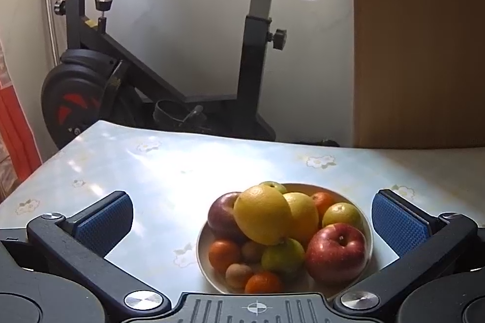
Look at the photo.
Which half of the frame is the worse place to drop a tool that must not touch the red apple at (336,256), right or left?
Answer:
right
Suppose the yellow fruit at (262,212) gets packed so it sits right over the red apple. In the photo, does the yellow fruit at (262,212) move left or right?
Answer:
right
